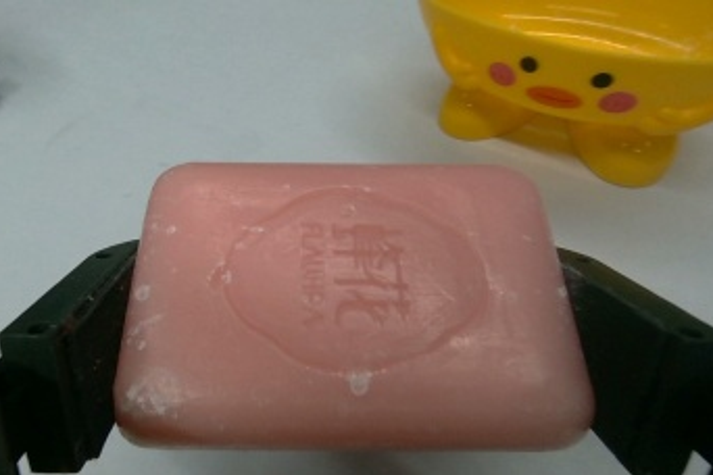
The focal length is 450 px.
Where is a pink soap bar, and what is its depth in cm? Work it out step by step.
Location: (349, 317)
Endpoints: (130, 306), (568, 306)
Span in the image = 568 - 130 = 438 px
Physical span ~ 7.1 cm
Distance from the camera = focal length * physical span / span in the image = 450 * 7.1 / 438 = 7.3 cm
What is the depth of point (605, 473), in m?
0.12
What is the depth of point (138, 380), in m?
0.07
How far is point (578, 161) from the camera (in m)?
0.18
